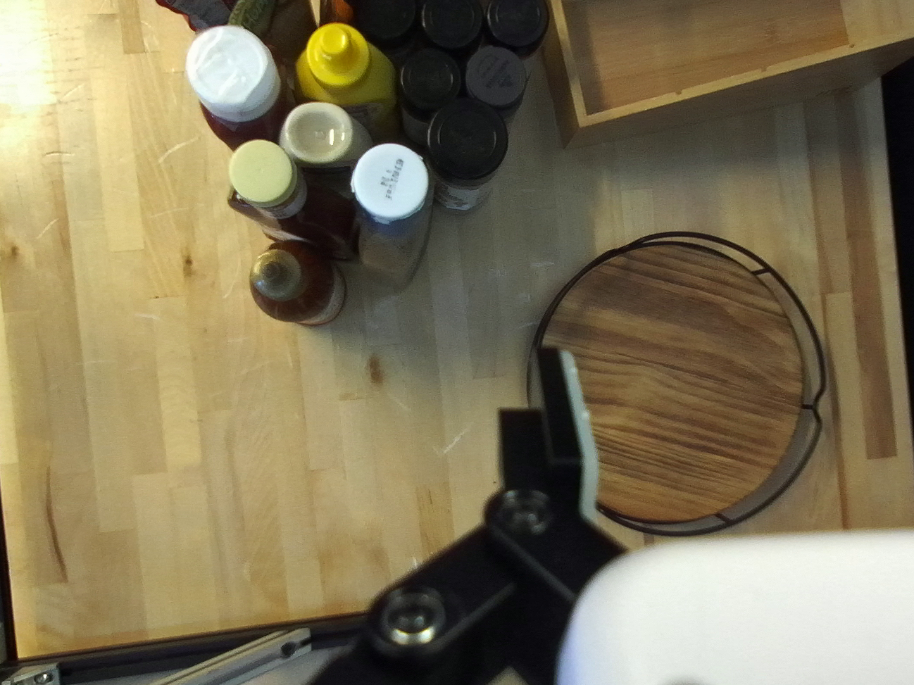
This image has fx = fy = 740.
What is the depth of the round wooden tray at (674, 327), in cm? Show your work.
True size ≈ 24.8 cm
Edge pixels: (638, 242), (744, 516)
Apparent size = √((744 - 638)² + (516 - 242)²) = 294 px
Depth = focal length · true size / apparent size = 740 · 24.8 / 294 = 62.4 cm
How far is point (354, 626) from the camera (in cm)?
60.0
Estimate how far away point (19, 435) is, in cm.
59.2
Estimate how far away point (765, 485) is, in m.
0.630
